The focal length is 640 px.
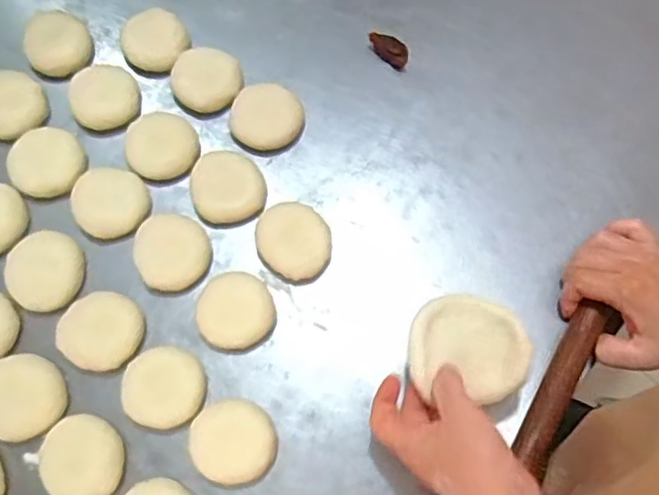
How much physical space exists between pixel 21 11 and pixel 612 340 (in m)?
0.678

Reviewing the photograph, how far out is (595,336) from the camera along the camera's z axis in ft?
1.767

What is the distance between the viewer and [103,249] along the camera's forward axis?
23.00 inches

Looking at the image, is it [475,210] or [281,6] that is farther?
[281,6]

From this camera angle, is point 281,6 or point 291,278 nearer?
point 291,278

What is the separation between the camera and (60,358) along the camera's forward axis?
0.559 m

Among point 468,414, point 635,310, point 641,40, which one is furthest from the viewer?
point 641,40

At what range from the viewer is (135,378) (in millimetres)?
531

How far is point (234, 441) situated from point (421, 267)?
0.222 metres

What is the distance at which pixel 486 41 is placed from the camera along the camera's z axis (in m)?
0.653

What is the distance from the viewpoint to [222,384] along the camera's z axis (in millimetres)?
551

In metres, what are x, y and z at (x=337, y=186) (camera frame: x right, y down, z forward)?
(0.007, -0.058, 0.606)

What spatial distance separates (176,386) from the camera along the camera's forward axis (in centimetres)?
53.1

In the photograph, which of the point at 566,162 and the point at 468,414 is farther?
the point at 566,162

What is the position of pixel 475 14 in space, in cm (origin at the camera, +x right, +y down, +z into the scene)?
(15.2, -24.2, 66.2)

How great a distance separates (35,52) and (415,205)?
1.336ft

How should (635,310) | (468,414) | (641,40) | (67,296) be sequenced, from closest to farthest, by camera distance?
(468,414)
(635,310)
(67,296)
(641,40)

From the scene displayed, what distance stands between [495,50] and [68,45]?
1.405 feet

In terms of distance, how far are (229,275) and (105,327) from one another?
0.111 m

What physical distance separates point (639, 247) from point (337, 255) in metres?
0.258

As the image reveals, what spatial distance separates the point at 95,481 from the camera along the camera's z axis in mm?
513

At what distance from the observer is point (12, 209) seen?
58.3cm

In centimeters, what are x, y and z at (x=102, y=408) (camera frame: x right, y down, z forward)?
(-19.5, 13.7, 54.5)
